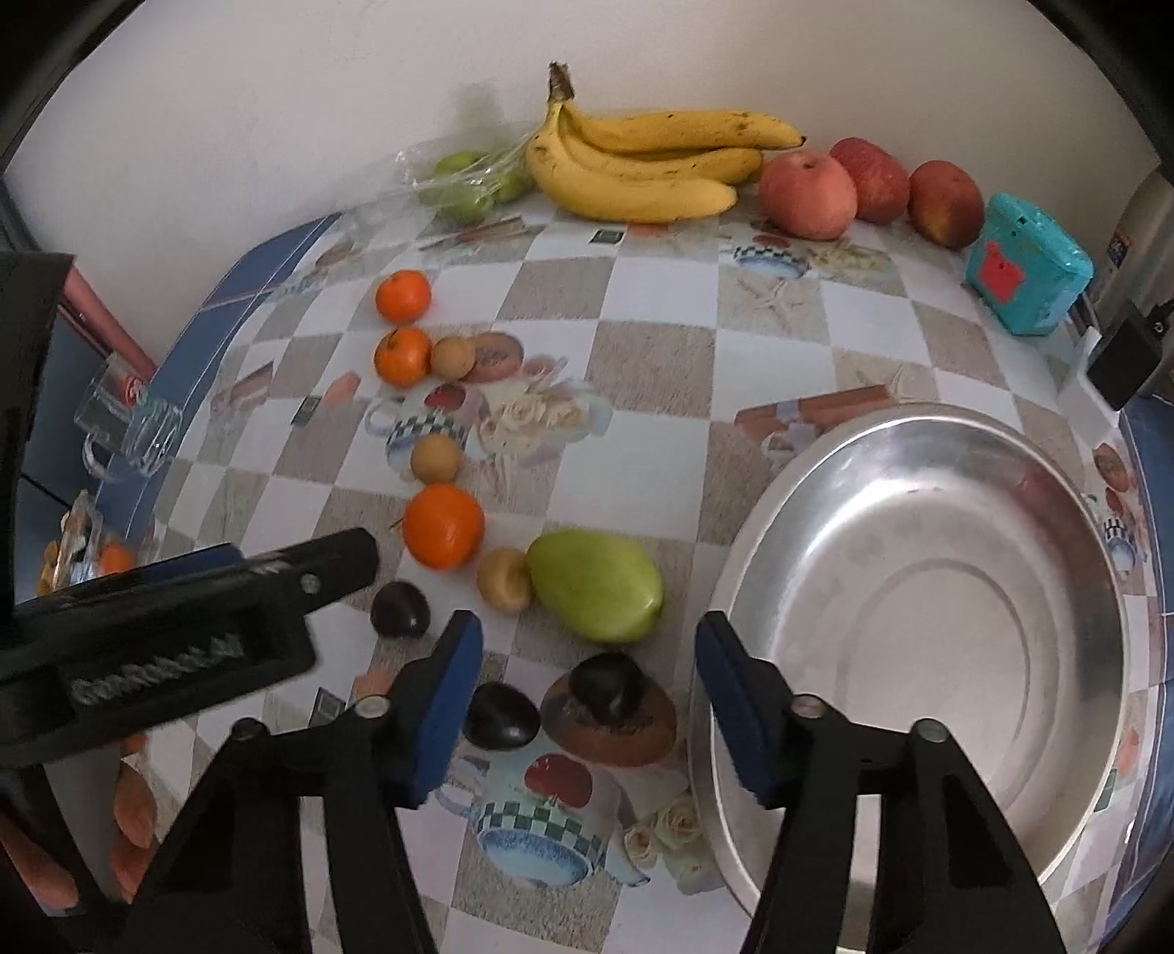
The mango at (596,581) is roughly 4.9 cm across.
The mango at (596,581) sits 14.8 cm from the camera.
